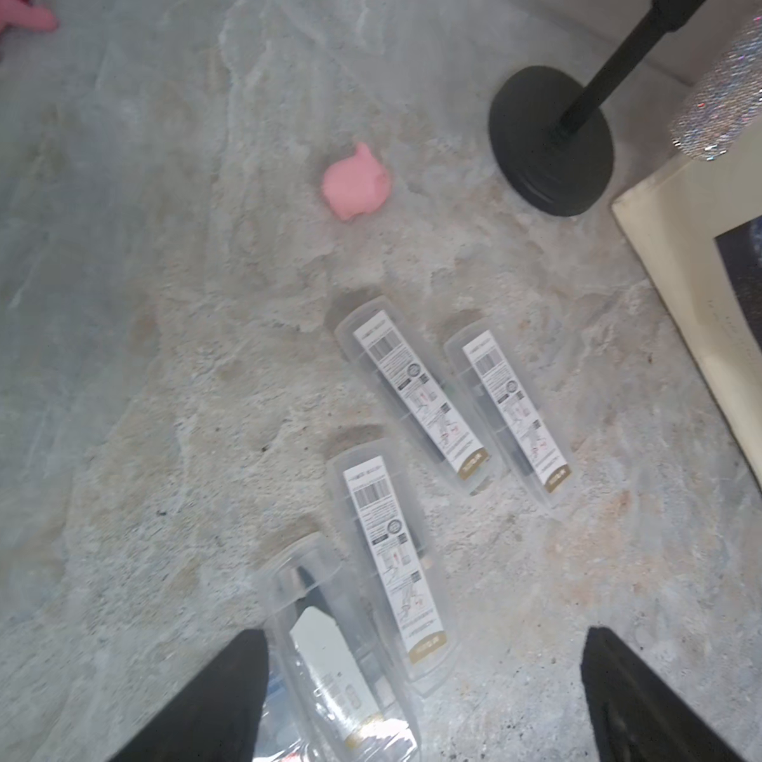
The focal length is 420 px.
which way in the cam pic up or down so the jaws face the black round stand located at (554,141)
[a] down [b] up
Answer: b
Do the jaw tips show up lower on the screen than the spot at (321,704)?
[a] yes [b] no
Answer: b
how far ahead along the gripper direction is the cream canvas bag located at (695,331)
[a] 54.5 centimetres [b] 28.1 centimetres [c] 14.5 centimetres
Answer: b
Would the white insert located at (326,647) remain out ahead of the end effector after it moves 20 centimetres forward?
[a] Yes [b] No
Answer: b
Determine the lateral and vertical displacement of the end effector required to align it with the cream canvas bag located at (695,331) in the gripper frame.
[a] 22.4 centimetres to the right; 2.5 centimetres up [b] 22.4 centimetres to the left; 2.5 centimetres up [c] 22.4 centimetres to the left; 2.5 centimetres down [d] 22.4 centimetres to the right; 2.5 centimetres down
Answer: d
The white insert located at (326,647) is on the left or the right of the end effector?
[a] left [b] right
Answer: a
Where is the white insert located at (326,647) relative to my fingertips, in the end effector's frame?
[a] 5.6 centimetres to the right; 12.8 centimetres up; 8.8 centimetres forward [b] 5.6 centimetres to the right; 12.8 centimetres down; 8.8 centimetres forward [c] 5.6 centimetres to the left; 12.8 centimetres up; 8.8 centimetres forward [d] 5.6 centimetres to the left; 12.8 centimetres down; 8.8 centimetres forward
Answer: d
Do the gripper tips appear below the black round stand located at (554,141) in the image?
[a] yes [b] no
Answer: a
